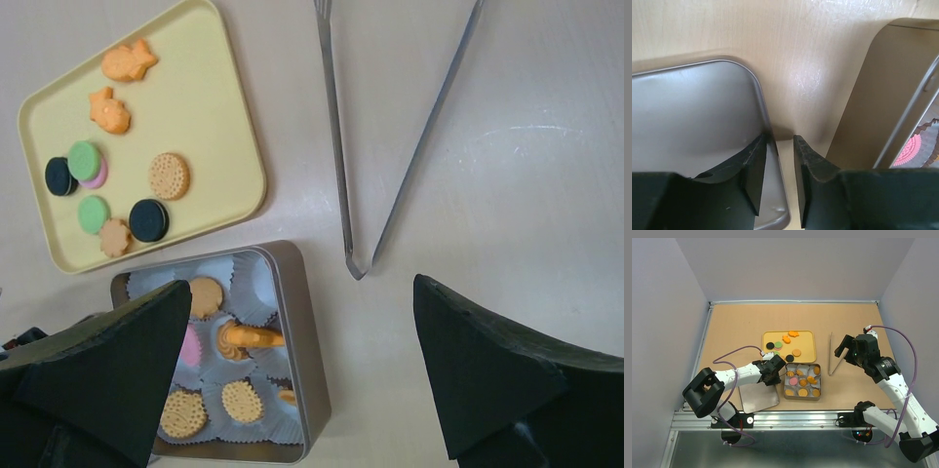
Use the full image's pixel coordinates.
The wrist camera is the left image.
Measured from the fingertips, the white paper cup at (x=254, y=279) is 8 in away.
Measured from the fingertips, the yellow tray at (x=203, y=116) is 11 in away.
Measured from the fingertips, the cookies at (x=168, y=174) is 11 in away.
